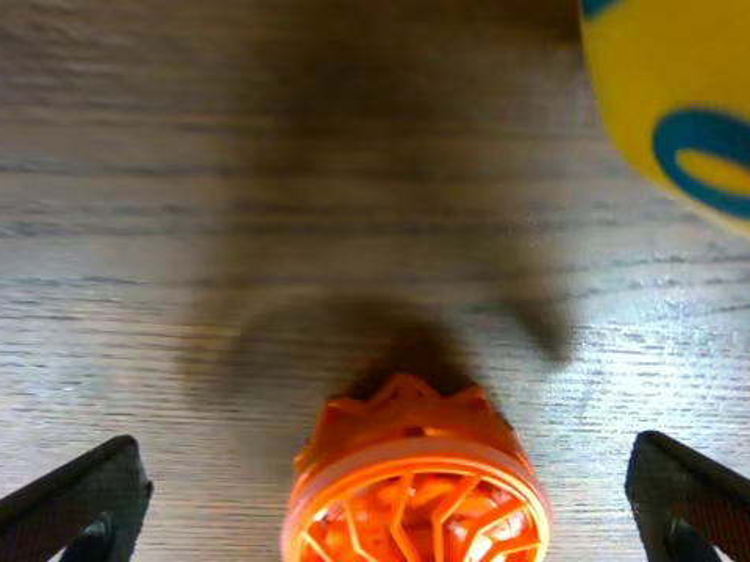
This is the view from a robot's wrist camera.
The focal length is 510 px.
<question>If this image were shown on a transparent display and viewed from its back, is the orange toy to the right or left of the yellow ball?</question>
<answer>right</answer>
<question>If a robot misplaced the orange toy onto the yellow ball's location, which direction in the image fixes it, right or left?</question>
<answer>left</answer>
